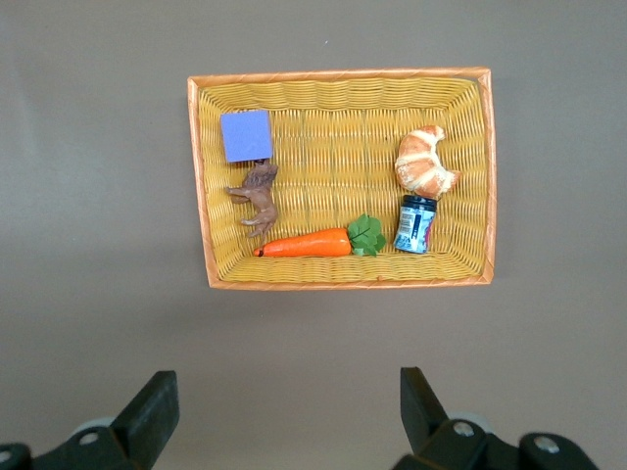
1. If the wrist camera were rolled a half turn about its viewing axis before the shot, which side of the purple block at column 245, row 129 would the croissant appear on, left or right? Answer in JSON.
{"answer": "left"}
2. If someone looked at this image through the back of the sheet, on which side of the purple block at column 245, row 129 would they see the croissant, right or left? Answer in JSON.
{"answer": "left"}
3. If both were equally far from the lens, would the purple block at column 245, row 129 block less of the view behind it than the yellow basket at column 340, row 122? Answer in JSON.
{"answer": "yes"}
